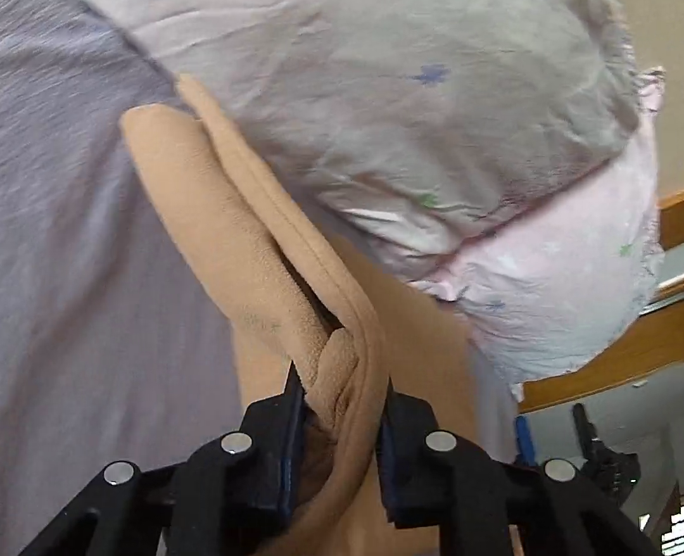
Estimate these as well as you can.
Question: How far away does the flowered pillow at (x=373, y=35) sit from the point where this was shot? Use centimeters.
Answer: 19.0 cm

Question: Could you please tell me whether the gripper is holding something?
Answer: Yes, it is.

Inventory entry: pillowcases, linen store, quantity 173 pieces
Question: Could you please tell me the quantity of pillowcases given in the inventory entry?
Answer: The inventory entry lists 173 pieces.

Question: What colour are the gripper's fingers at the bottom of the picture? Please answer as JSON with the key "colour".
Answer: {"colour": "black"}

Question: Camera distance of the point at (x=379, y=259)? Use centimeters.
Answer: 38.9 cm

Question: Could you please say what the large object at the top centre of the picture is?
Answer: It is a pale pillow with a few small coloured marks on it.

